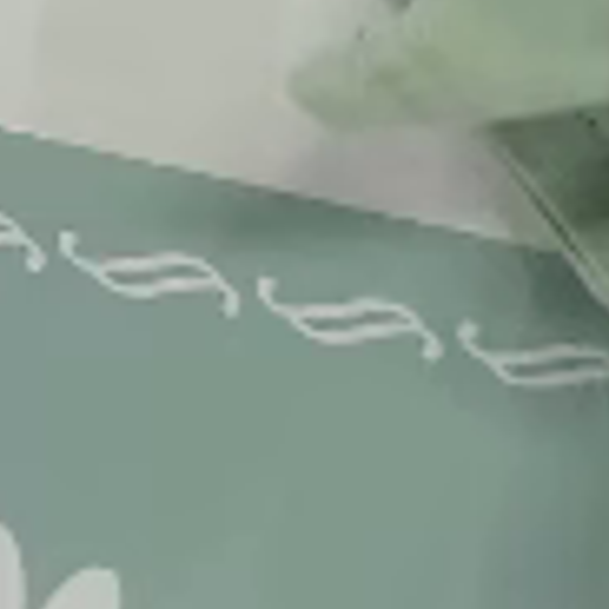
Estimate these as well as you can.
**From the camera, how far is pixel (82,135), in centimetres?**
28.0 cm

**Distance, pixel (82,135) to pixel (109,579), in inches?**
3.5 in

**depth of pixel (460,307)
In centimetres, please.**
27.7 cm

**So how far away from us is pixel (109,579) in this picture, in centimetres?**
30.6 cm

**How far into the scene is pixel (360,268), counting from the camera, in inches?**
10.9 in

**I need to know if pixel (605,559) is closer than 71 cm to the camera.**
yes

